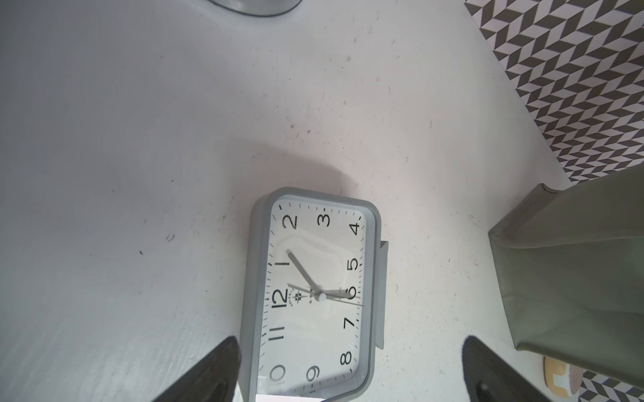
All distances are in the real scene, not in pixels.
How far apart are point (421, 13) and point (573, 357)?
51.6cm

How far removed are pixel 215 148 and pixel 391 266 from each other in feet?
0.694

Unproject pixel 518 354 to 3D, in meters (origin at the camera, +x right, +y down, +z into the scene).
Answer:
(0.349, 0.257, 0.421)

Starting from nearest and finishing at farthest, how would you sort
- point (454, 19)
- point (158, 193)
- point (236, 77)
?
point (158, 193), point (236, 77), point (454, 19)

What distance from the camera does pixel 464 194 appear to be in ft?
1.140

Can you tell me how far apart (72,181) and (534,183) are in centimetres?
70.8

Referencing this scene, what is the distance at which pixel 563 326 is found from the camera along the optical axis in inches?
12.63

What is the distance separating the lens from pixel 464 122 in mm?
360

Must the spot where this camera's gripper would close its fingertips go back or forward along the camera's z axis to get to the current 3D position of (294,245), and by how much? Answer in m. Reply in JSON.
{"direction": "forward", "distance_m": 0.075}

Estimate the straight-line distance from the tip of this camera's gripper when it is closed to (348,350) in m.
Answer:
0.112

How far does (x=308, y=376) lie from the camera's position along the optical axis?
0.558ft

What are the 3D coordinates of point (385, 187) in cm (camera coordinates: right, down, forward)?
(6.2, -2.3, 26.4)

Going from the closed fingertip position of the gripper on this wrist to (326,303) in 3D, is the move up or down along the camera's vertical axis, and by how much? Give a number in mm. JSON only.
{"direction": "down", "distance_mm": 21}

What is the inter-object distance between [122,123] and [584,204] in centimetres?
52.0

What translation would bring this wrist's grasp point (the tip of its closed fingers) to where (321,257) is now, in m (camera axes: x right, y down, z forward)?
(-0.009, -0.013, 0.086)

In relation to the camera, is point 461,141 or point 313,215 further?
point 461,141

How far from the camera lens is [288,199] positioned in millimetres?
171

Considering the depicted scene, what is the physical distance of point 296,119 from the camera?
8.30 inches

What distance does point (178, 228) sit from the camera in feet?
0.520

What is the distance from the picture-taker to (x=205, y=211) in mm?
168

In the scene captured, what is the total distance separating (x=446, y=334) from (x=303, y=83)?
0.344m

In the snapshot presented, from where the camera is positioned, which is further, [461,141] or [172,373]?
[461,141]

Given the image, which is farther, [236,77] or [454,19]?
[454,19]

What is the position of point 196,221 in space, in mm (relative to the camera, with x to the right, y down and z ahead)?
(-100, 9, 164)

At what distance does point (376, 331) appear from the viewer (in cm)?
19.7

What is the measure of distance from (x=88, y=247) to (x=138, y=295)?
0.128ft

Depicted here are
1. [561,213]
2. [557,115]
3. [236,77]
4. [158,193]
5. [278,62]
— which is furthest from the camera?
[557,115]
